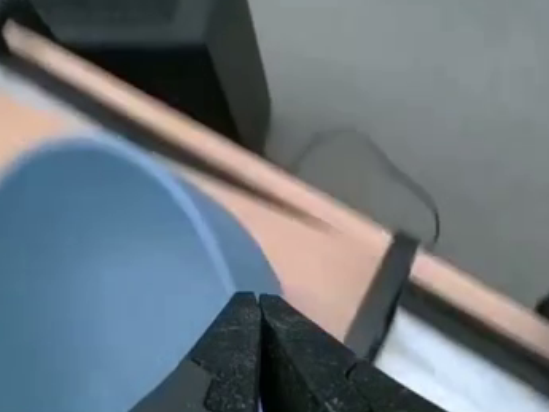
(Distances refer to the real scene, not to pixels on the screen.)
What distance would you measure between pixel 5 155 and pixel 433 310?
0.30 m

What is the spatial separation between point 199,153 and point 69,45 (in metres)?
0.61

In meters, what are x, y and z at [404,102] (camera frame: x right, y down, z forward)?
(0.340, -0.274, 1.432)

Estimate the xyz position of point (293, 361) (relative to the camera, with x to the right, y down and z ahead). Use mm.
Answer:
(2, 22, 72)

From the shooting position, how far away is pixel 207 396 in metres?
0.06

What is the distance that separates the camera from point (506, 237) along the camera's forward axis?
1.26m

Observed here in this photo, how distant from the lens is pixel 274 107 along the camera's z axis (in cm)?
146.7

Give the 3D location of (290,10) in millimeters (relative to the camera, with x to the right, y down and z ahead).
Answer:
(42, -592, 1595)

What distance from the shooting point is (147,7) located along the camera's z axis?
918mm

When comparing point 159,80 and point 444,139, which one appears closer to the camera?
point 159,80

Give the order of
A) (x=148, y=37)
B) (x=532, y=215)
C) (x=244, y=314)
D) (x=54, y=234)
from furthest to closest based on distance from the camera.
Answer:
(x=532, y=215), (x=148, y=37), (x=54, y=234), (x=244, y=314)

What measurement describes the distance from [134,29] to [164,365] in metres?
0.82

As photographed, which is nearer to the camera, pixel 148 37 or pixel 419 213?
pixel 148 37

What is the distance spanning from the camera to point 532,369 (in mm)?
350

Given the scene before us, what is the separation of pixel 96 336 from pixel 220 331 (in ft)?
0.51

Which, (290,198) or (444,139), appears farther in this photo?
(444,139)

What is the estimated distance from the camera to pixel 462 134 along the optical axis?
4.520 ft

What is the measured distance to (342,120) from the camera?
4.689 ft

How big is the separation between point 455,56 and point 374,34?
22.8 cm

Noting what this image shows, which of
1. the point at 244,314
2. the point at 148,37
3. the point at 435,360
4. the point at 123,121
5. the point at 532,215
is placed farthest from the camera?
the point at 532,215

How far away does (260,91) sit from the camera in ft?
4.26

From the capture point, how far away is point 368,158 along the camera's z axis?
137.9cm

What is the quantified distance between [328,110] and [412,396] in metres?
1.41
